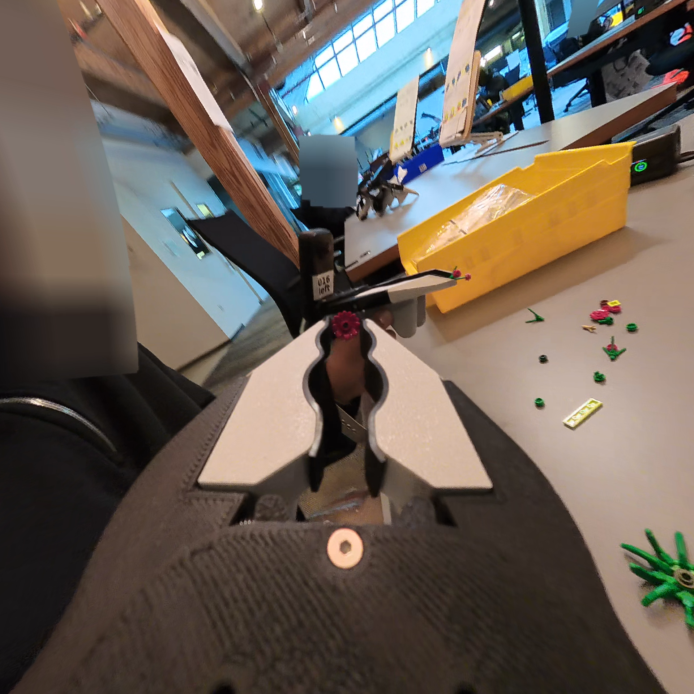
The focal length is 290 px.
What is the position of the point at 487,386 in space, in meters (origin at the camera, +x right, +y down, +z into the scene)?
(0.148, 0.042, 0.306)

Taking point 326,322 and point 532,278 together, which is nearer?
point 326,322

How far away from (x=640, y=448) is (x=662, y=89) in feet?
2.712

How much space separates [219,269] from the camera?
480.3 centimetres

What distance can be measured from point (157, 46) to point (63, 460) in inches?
79.49

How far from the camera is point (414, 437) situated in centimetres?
7.4

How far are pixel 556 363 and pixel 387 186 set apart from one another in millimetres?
1068

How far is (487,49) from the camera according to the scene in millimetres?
4904

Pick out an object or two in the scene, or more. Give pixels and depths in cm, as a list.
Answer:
- single magenta flower (345, 324): 15.1 cm

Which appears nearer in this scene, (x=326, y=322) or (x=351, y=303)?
(x=326, y=322)

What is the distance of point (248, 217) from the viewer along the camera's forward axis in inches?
68.69

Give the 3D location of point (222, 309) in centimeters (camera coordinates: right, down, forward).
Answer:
(-187.8, -56.4, 439.2)

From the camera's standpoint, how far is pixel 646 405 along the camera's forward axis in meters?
0.216

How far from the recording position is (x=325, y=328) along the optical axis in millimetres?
122

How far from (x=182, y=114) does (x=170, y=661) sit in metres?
2.098

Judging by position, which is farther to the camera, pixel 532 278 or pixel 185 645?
pixel 532 278

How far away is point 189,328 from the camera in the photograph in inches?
158.68

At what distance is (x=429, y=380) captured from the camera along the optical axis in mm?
94
